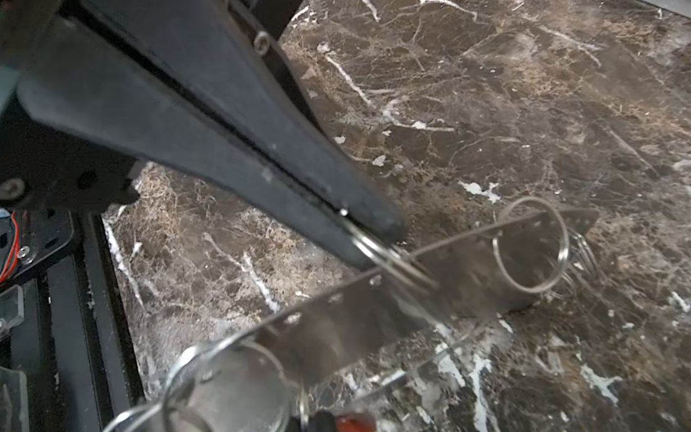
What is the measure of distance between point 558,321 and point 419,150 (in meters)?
0.13

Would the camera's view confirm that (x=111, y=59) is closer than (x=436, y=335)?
Yes

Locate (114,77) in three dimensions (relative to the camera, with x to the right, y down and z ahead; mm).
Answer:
(-46, -26, 79)

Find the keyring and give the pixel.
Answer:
[358, 310]

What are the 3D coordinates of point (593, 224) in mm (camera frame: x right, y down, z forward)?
(128, 3, 232)

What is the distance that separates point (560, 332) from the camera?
20.5 cm

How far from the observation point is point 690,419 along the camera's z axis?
0.586 ft

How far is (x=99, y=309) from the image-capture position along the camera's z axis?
0.26 metres

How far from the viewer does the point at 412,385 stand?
204 millimetres

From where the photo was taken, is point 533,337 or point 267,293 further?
point 267,293

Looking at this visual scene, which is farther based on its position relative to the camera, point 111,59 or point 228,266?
point 228,266

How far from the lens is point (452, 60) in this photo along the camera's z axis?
331mm

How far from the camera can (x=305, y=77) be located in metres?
0.36

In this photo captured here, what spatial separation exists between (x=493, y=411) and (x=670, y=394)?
2.69 inches

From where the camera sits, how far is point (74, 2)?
8.1cm

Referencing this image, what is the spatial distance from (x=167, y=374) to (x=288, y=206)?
0.629 ft

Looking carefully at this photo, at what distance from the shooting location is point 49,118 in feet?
0.26

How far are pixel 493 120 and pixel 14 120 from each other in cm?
26.7
